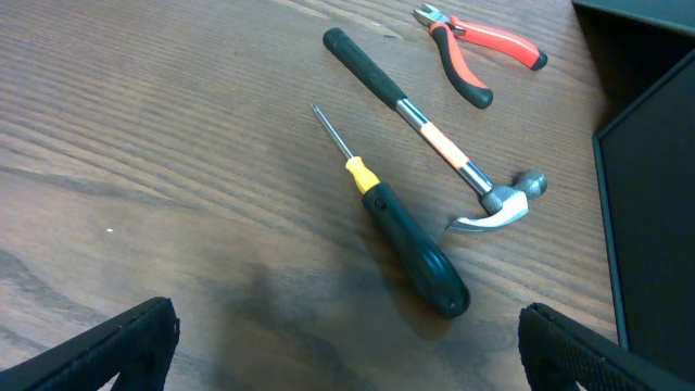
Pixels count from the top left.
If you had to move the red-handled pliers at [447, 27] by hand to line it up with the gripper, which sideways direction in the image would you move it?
left
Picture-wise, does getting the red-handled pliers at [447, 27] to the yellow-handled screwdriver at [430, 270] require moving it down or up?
down
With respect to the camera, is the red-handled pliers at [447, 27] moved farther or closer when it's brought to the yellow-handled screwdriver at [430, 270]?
closer
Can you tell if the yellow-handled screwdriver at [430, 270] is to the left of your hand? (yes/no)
No
